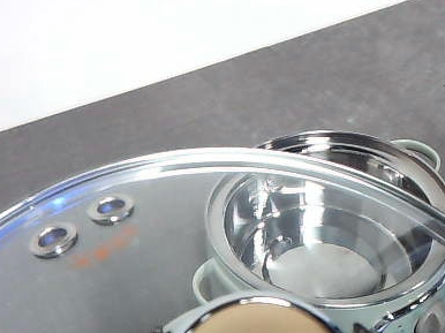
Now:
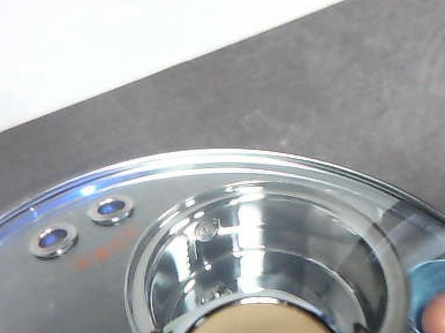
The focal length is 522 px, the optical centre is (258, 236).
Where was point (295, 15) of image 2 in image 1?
[371, 9]
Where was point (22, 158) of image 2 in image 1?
[117, 122]
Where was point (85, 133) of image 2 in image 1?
[172, 104]
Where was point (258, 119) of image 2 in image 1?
[329, 98]
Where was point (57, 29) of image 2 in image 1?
[156, 10]
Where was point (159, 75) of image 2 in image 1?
[240, 58]
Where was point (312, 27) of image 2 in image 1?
[387, 20]
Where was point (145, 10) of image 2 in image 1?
out of view
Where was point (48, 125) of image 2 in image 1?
[141, 96]
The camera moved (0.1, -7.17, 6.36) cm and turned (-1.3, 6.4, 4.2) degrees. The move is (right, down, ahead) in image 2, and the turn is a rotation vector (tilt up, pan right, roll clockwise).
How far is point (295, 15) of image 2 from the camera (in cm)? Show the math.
Same point in image 1: (371, 9)
Lens distortion: small
Without the rotation = (371, 9) rotated by (1.3, -6.4, -4.2) degrees = (295, -7)
Shift in y = -7 - 15 = -22 px
Pixels from centre = -7 - 236 = -243 px
Depth = (focal length * move down - pixels from centre * move ahead) / shift = (522 * (-7.17) - (-243) * 6.36) / (-22) = (-3742.74 - (-1545.48)) / (-22) = -2197.26 / (-22) = 99.9 cm
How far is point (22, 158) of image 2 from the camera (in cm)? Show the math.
Same point in image 1: (117, 122)
Lens distortion: small
Without the rotation = (117, 122) rotated by (1.3, -6.4, -4.2) degrees = (42, 118)
Shift in y = 118 - 158 = -40 px
Pixels from centre = 118 - 236 = -118 px
Depth = (focal length * move down - pixels from centre * move ahead) / shift = (522 * (-7.17) - (-118) * 6.36) / (-40) = (-3742.74 - (-750.48)) / (-40) = -2992.26 / (-40) = 74.8 cm
